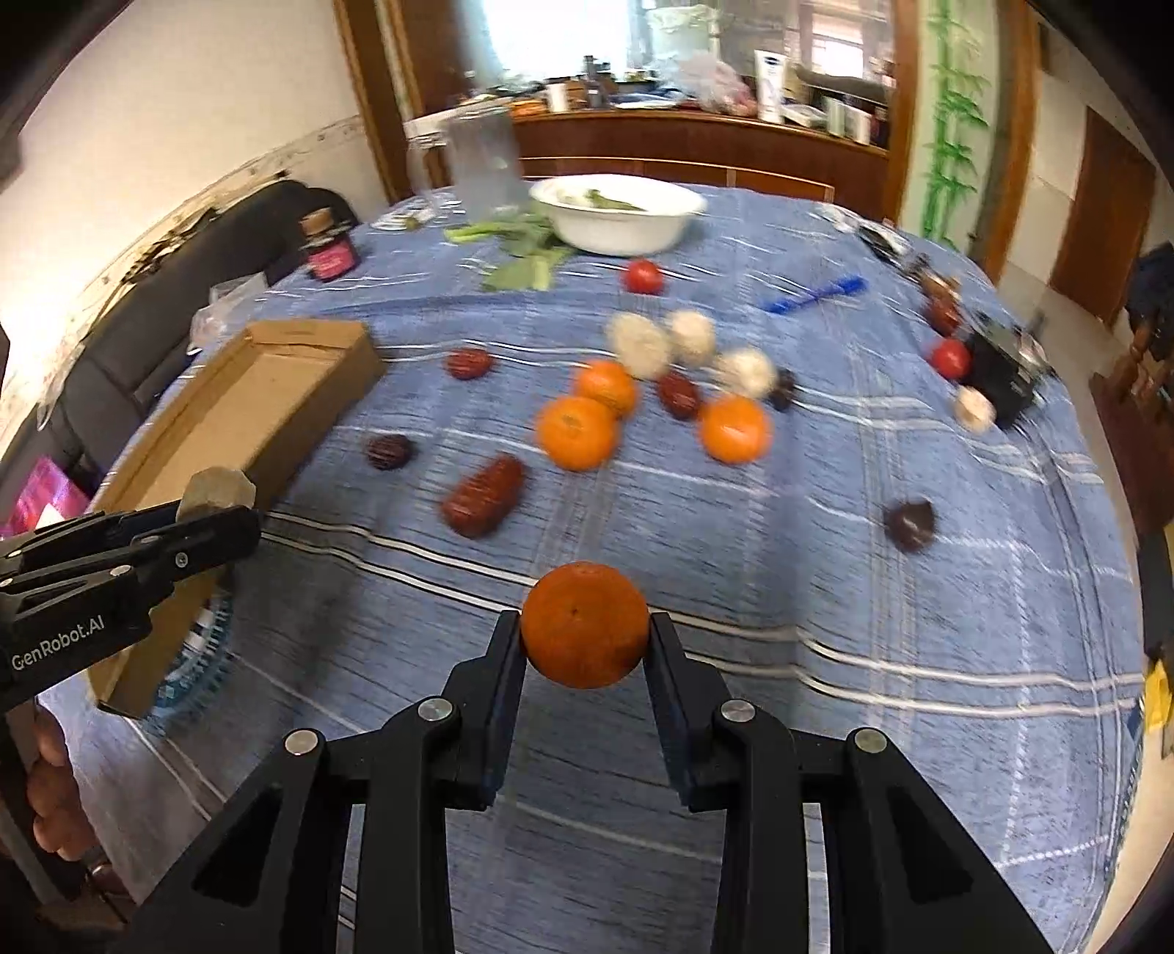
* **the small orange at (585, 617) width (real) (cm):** 3
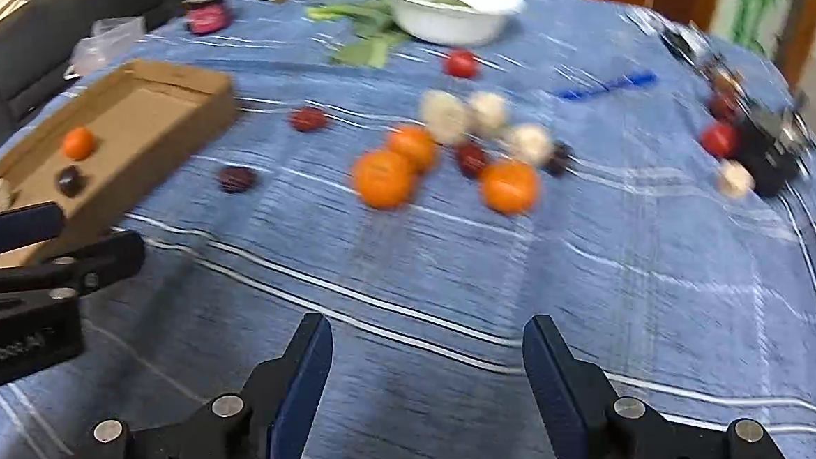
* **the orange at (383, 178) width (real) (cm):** 4
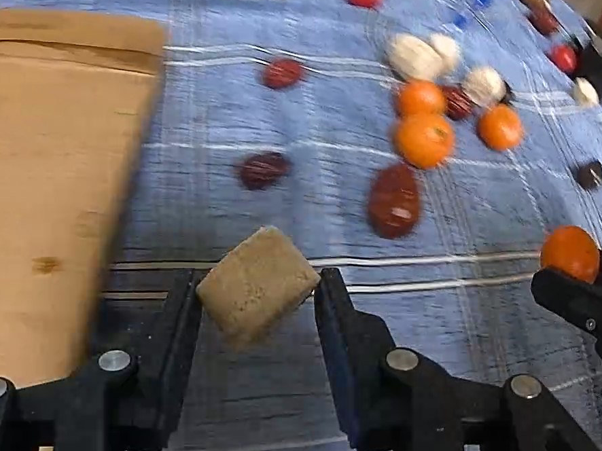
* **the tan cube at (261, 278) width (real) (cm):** 3
